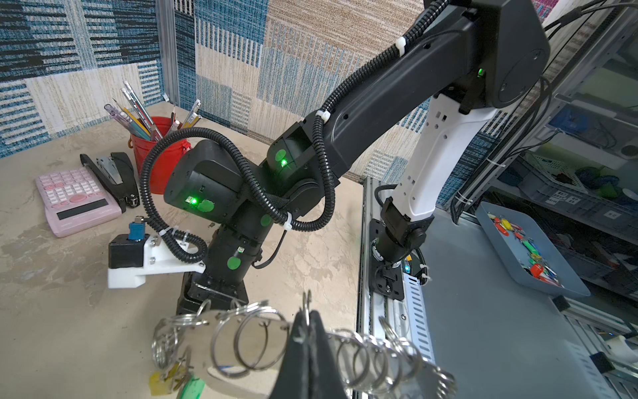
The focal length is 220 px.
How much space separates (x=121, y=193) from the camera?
1.313 ft

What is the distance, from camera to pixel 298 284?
0.402 meters

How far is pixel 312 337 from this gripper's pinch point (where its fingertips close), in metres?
0.018

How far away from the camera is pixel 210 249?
25.3 centimetres

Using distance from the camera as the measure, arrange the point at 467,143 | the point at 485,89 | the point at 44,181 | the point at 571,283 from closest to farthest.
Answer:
the point at 485,89
the point at 467,143
the point at 44,181
the point at 571,283

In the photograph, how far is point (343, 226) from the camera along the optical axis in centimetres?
55.0

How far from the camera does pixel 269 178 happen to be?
0.822ft

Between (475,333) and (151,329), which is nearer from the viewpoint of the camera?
(151,329)

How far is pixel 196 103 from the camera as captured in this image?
1.439 ft

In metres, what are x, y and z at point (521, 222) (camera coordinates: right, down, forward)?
(0.738, 0.095, 0.762)

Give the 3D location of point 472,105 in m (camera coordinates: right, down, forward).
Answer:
(0.191, -0.094, 0.255)

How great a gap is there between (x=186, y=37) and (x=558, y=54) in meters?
0.957

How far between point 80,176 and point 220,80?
1.505 ft

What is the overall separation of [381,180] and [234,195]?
642 mm

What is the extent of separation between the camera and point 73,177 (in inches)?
16.12

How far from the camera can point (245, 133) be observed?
802 mm

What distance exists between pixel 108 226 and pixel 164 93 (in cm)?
55.6

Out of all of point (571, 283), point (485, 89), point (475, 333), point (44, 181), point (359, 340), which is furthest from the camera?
point (571, 283)

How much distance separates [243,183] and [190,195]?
0.048m

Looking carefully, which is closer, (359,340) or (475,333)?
(359,340)

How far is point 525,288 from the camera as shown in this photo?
0.574 m

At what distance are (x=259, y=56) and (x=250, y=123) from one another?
199 millimetres

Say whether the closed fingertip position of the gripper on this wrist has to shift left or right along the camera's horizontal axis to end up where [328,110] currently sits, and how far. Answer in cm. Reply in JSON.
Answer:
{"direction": "right", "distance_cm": 2.4}

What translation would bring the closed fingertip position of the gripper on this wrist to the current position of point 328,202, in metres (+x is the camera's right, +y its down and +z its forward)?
(0.023, -0.041, 0.133)

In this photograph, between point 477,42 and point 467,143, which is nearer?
point 477,42

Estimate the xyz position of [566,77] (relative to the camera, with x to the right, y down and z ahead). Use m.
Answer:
(0.582, -0.239, 0.499)

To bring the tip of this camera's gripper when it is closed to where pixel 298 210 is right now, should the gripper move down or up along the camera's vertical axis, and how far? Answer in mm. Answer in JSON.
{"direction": "up", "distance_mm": 33}
